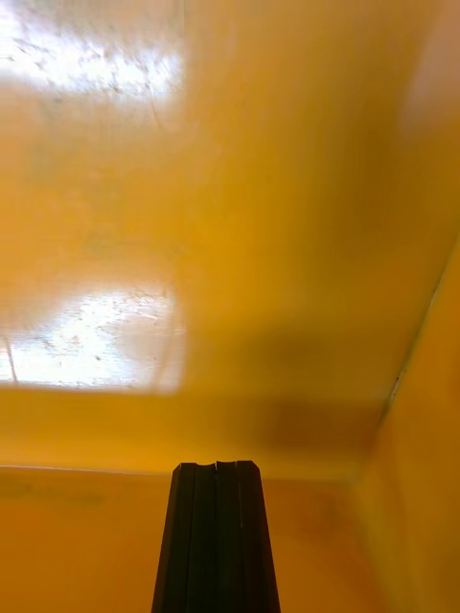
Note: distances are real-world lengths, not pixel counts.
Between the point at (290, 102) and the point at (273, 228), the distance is 4cm.
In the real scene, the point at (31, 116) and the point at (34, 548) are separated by 16cm, point to point.
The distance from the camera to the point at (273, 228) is 12cm.
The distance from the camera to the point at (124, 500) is 17cm.
